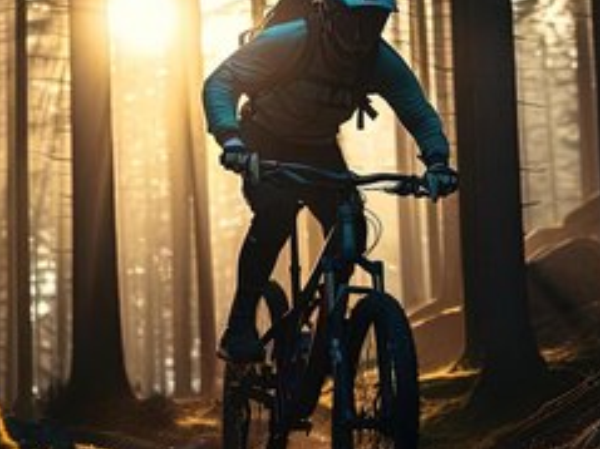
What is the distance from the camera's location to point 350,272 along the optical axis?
6098mm

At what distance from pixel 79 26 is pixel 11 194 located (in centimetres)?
1524

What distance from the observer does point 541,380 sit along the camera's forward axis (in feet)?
35.5

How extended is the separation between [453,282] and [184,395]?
1080cm

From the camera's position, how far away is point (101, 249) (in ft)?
42.8

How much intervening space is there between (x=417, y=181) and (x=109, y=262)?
314 inches

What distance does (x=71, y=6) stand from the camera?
1317cm

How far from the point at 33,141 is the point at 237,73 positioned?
38491 mm

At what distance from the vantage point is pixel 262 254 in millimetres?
6875

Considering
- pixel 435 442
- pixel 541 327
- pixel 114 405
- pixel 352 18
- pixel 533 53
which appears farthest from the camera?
pixel 533 53

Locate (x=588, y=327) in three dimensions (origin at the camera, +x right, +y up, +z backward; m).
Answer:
(4.51, -1.61, -15.96)

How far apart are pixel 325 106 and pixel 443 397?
23.5ft

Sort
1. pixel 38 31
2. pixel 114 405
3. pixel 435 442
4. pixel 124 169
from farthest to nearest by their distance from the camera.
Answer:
pixel 124 169 → pixel 38 31 → pixel 114 405 → pixel 435 442

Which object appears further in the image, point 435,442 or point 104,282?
point 104,282

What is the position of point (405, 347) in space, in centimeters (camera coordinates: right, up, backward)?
(53, -61, -520)

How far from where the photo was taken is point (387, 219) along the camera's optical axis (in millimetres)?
73853

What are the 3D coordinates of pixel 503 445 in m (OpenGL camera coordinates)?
(1.73, -1.89, -8.75)

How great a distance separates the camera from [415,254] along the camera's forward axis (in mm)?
41805

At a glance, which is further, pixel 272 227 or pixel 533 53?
pixel 533 53

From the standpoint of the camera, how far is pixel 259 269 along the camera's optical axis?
6.99 meters

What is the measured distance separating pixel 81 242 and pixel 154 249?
45.4 m

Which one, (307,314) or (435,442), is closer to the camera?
(307,314)

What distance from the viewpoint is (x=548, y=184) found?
2942 inches
